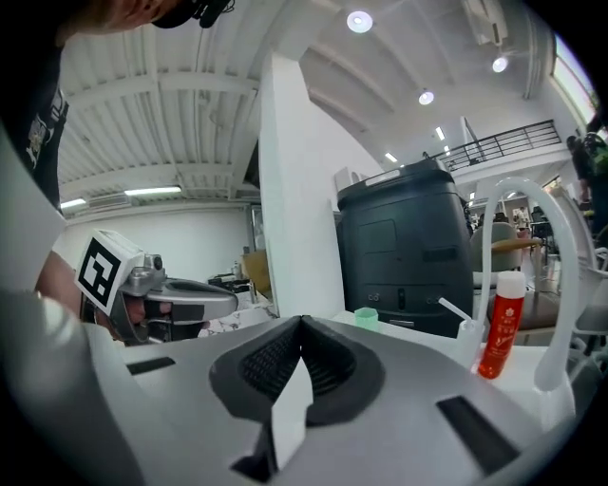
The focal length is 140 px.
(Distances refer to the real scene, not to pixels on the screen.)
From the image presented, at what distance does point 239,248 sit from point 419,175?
397.0 centimetres

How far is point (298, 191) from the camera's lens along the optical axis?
21.27 inches

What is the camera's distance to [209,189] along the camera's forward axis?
2973 mm

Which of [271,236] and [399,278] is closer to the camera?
[399,278]

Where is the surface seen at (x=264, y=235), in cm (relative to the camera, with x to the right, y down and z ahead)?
(-64.9, -15.0, 229.7)

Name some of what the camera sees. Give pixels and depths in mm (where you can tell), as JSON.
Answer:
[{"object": "bottle", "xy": [499, 328]}, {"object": "cup", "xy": [367, 319], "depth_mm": 354}]

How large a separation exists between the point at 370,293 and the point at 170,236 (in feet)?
14.30

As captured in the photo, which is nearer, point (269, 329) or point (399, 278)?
point (269, 329)

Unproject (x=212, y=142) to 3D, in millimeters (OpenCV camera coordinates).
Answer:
(-1421, -1585, 1715)

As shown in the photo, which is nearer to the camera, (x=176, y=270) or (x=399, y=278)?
(x=399, y=278)

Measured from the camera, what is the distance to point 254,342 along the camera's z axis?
6.3cm

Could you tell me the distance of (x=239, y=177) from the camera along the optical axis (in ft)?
8.23

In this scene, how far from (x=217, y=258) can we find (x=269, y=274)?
266.1cm

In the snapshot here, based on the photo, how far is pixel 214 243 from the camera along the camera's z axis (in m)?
3.42

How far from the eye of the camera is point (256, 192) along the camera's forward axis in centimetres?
338.4

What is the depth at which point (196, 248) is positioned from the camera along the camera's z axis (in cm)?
318.3

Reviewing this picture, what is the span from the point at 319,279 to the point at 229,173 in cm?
282.1

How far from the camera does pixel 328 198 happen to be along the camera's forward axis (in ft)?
2.05
